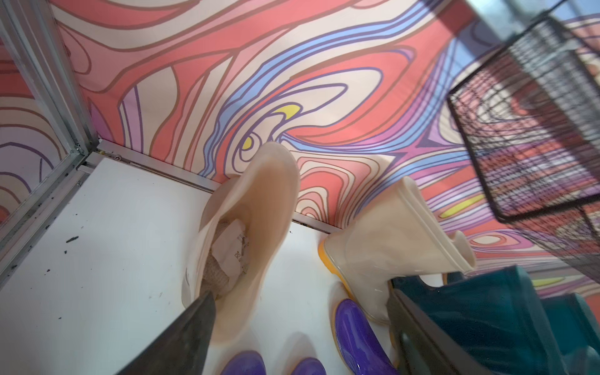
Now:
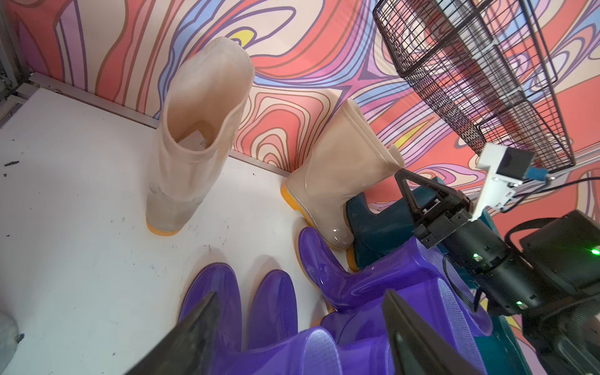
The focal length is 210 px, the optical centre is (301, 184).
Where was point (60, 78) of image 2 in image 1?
[121, 144]
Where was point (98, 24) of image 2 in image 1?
[153, 104]
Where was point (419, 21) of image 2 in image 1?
[502, 94]
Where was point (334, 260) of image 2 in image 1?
[376, 347]
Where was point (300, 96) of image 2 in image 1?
[346, 161]
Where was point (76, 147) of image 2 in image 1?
[127, 216]
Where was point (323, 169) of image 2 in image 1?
[369, 244]
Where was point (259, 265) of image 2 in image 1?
[291, 345]
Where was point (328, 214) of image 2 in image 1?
[370, 286]
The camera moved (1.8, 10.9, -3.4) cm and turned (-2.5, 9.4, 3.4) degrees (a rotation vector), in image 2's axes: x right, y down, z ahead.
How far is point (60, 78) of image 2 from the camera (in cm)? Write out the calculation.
Same point in image 1: (121, 144)
Lens distortion: small, but non-square pixels can throw off triangulation
Estimated depth ~ 37.4 cm
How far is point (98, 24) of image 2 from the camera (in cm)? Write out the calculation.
Same point in image 1: (153, 104)
Lens distortion: small, but non-square pixels can throw off triangulation
Estimated depth ~ 31.4 cm
